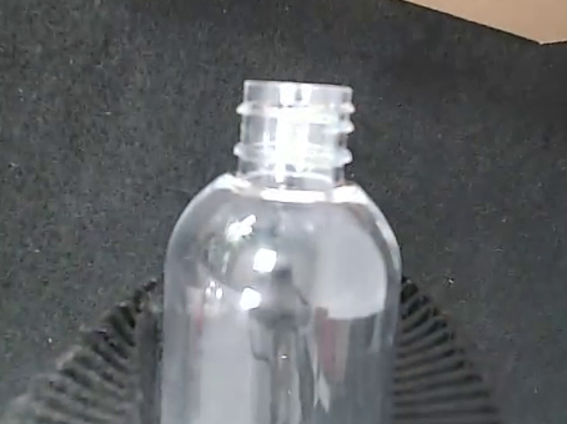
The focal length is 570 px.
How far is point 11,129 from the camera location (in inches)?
6.36

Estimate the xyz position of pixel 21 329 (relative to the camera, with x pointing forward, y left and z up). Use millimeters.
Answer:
(174, 82, -37)

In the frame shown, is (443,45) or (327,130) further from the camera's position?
(443,45)

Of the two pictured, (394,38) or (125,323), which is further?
(394,38)

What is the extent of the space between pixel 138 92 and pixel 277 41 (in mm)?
44

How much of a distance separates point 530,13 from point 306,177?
0.311 ft

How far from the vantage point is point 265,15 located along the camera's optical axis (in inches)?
6.63

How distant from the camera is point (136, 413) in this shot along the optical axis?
3.56 inches

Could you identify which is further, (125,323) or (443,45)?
(443,45)

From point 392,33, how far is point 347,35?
14 millimetres

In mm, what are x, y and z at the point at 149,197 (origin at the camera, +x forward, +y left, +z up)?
(173, 41, 4)

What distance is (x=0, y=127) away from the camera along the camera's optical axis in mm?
161

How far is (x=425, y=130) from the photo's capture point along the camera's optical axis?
0.18 meters

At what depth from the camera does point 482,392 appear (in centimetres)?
9.3

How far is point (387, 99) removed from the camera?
7.12 inches

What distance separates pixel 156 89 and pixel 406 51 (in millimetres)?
78

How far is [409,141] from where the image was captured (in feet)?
0.61

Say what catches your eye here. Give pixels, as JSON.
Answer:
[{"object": "uncapped clear plastic bottle", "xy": [279, 348]}]
